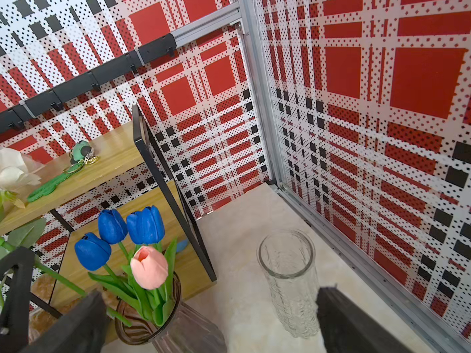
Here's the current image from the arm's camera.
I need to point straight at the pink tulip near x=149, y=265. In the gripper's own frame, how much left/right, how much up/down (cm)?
You'd move 6.0 centimeters to the left and 7.7 centimeters down.
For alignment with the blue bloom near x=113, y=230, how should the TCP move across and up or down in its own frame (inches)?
To line the gripper up with the blue bloom near x=113, y=230 in its own frame, it should move 5.1 inches to the left and 3.9 inches down.
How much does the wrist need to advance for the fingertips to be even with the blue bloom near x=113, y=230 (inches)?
6.8 inches ahead.
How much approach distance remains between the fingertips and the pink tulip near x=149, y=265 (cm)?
It's 9.5 centimeters.
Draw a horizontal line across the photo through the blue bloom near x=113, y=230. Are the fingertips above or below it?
The fingertips appear below the blue bloom near x=113, y=230 in the photo.
